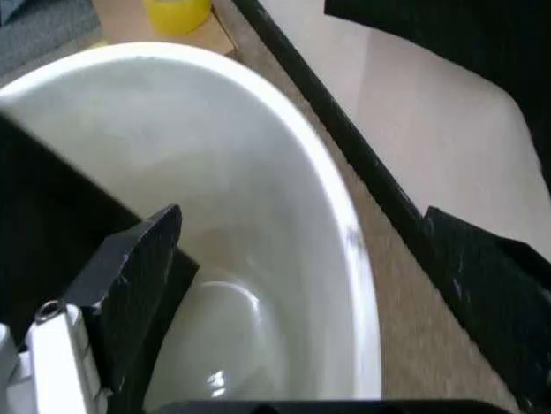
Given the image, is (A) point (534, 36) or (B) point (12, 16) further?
(B) point (12, 16)

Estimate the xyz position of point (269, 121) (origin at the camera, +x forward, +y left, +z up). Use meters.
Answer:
(0.166, 0.004, 0.037)

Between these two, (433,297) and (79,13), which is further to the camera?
(79,13)

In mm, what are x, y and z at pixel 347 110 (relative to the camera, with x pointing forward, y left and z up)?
(429, -106, 108)

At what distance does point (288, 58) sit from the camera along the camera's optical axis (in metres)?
0.52

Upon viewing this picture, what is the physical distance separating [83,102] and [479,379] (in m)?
0.46

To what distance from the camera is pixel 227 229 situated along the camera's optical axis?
241 mm

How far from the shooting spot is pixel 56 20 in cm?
58.7

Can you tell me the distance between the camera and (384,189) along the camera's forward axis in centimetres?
41.5

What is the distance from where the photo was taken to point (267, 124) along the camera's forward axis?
0.550ft

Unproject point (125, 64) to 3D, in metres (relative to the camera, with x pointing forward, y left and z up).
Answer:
(0.175, 0.093, 0.066)

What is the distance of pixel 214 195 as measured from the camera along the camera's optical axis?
0.22 m

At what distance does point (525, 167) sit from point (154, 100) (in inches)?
11.67

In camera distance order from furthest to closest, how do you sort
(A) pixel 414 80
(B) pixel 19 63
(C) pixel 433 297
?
(B) pixel 19 63, (C) pixel 433 297, (A) pixel 414 80

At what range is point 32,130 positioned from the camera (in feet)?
0.58

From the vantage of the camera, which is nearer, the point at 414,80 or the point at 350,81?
the point at 414,80

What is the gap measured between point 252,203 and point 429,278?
309 mm

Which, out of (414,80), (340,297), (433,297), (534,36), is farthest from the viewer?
(433,297)

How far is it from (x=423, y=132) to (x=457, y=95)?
0.179 ft

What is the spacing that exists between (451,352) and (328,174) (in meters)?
0.33

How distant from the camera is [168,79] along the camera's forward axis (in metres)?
0.18

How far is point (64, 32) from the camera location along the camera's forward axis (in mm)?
576

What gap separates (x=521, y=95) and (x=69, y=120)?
0.32 metres
